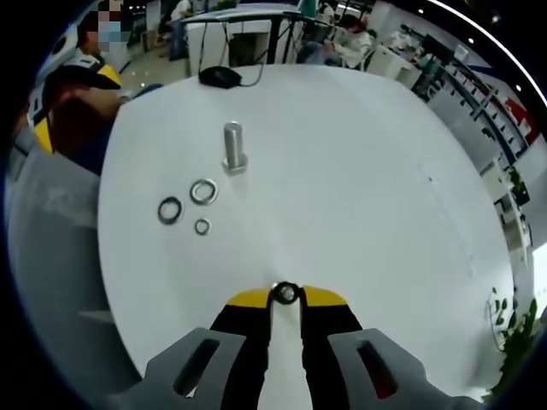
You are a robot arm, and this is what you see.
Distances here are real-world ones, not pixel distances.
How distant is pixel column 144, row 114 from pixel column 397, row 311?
Roughly 55.6 cm
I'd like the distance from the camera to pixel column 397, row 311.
Roughly 17.2 cm
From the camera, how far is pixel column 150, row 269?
Roughly 15.7 cm
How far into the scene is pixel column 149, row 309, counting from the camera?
Roughly 13.7 cm
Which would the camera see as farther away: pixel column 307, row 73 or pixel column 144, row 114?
Pixel column 307, row 73
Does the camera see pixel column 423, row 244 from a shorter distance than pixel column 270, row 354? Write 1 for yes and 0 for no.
0
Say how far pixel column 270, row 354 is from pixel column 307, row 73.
Roughly 60.2 cm
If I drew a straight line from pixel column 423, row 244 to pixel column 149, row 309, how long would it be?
Roughly 38.6 cm
